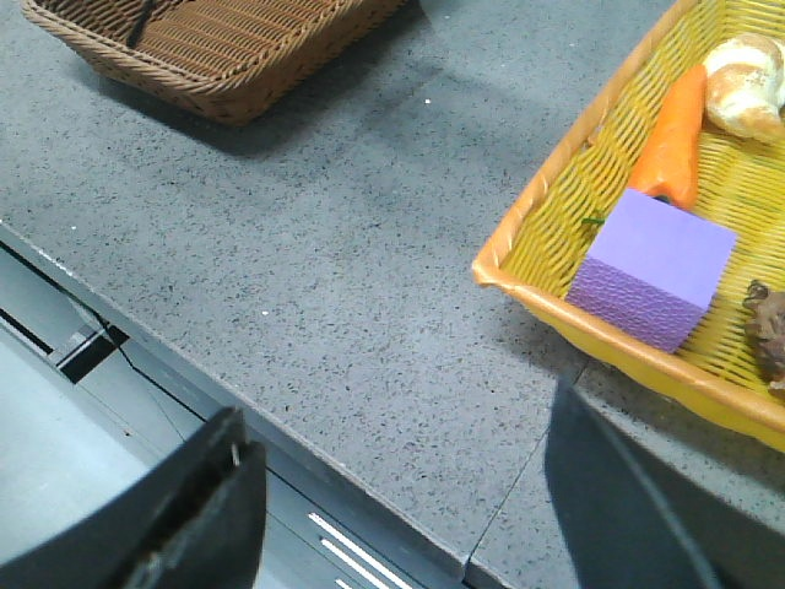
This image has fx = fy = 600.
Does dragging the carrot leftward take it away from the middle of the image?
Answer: no
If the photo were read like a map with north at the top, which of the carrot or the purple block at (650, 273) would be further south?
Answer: the purple block
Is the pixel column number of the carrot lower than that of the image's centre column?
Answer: no
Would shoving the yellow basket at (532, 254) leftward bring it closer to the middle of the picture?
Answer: yes
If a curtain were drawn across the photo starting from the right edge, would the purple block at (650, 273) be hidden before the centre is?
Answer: yes
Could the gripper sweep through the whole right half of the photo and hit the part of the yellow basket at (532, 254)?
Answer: yes
